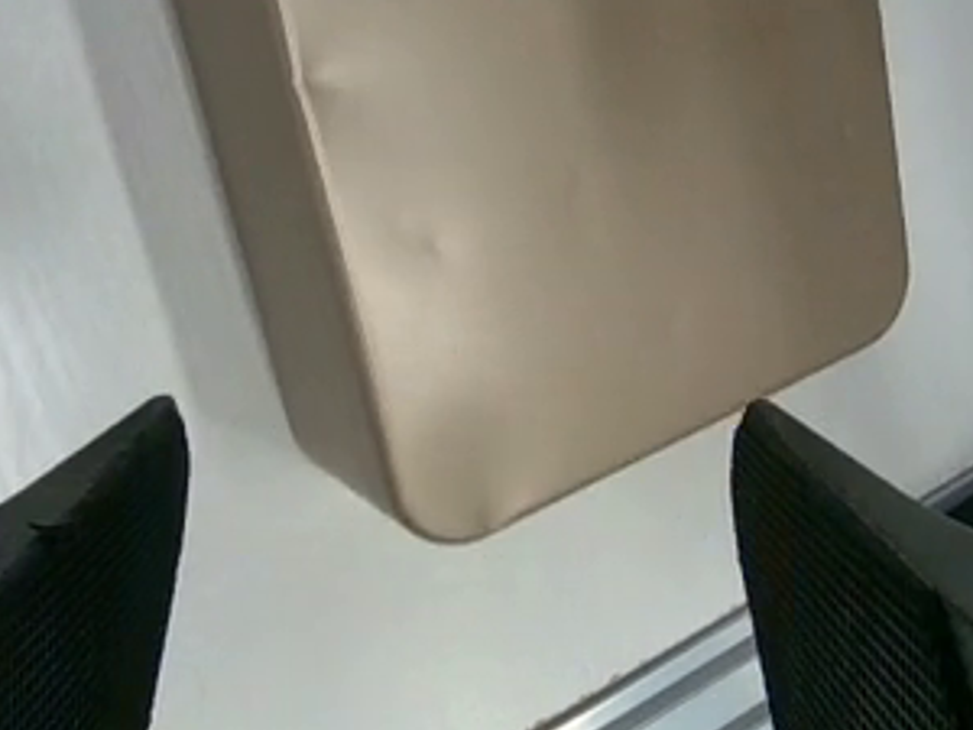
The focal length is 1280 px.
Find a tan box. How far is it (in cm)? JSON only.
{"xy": [530, 24], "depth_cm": 30.5}
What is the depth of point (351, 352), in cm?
29.9
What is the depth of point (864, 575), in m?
0.100
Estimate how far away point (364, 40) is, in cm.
28.4
